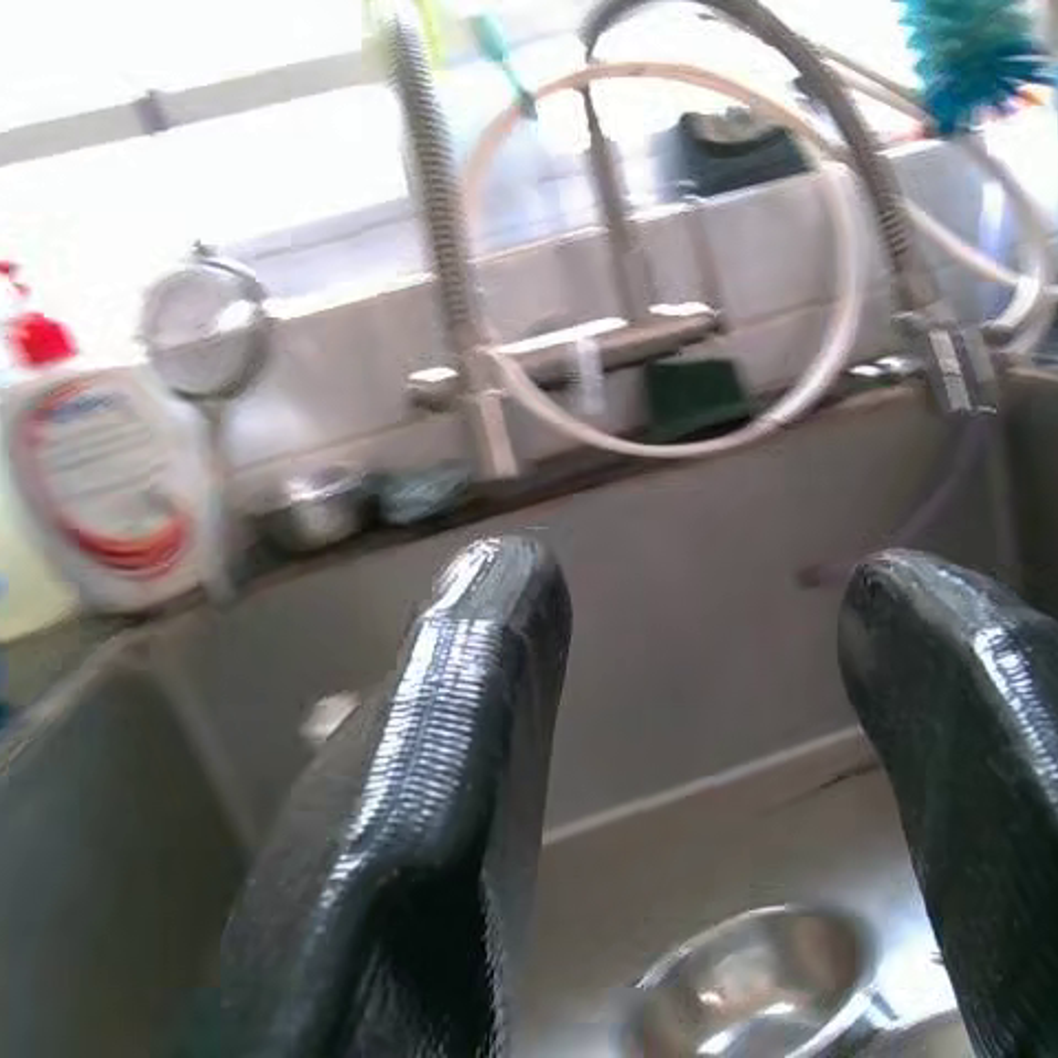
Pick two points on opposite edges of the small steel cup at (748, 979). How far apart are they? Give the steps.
True size ≈ 10.2 cm
Edge pixels: (640, 979), (869, 979)
Size in pixels = 869 − 640 = 229 px
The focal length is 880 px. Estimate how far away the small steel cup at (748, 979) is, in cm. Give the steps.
Distance = focal length × true size ÷ size in pixels = 880 × 10.2 ÷ 229 = 39.2 cm
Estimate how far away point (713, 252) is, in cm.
53.2
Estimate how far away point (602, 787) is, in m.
0.543
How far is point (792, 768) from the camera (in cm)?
55.6
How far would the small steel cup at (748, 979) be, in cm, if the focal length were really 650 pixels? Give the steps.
Distance = focal length × true size ÷ size in pixels = 650 × 10.2 ÷ 229 = 29.0 cm
